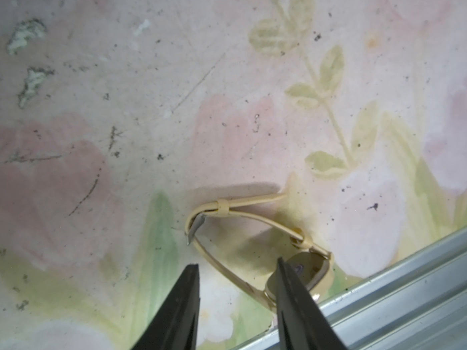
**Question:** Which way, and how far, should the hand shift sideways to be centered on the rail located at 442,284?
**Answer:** 148 millimetres right

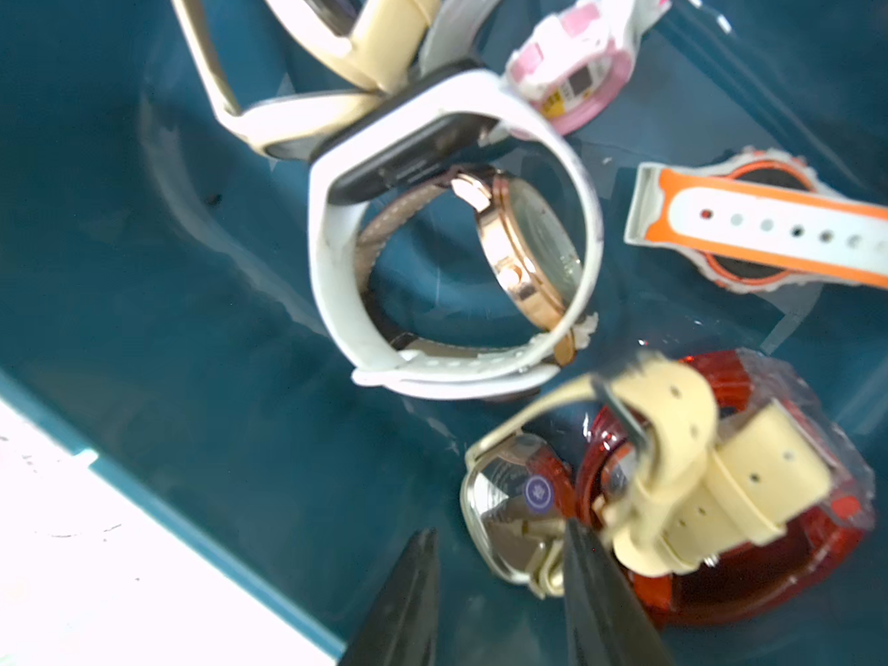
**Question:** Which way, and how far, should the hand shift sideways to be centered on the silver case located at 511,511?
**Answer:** 4 millimetres right

